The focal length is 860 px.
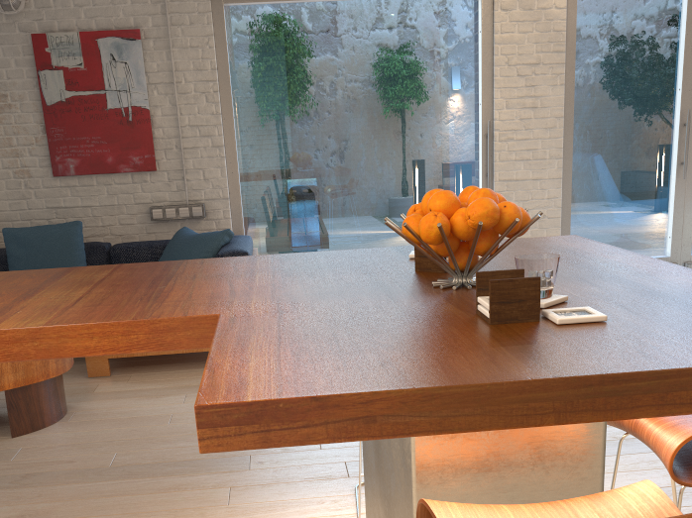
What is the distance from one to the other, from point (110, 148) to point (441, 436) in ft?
17.9

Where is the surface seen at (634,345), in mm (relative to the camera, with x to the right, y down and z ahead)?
(466, 138, 1392)

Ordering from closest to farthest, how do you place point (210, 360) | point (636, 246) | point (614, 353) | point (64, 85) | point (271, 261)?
point (614, 353) → point (210, 360) → point (271, 261) → point (64, 85) → point (636, 246)

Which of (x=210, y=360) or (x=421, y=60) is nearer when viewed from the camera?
(x=210, y=360)

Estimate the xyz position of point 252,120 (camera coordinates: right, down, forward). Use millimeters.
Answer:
(-694, -1000, 6750)

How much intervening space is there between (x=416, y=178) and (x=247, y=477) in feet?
13.0

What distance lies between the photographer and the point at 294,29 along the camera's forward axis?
22.0 feet

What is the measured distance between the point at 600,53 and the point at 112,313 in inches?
227

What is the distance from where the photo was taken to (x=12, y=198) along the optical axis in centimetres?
657

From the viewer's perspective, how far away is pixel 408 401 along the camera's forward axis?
1209 millimetres

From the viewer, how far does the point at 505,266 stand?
2310mm

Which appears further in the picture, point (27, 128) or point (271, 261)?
point (27, 128)

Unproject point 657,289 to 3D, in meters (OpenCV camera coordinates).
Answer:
(0.67, 0.07, 1.87)

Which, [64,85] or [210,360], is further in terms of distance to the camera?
[64,85]

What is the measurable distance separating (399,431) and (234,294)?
964 millimetres

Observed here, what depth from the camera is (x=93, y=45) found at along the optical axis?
6467 millimetres

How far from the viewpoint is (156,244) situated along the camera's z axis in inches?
248

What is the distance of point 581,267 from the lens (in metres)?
2.22

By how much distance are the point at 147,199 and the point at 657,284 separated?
17.1 ft

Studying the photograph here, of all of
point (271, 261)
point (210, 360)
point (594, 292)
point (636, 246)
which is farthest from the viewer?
point (636, 246)

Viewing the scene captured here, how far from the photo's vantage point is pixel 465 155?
6.92 metres

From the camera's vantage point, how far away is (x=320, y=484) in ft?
10.6

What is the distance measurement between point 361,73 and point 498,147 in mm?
1157
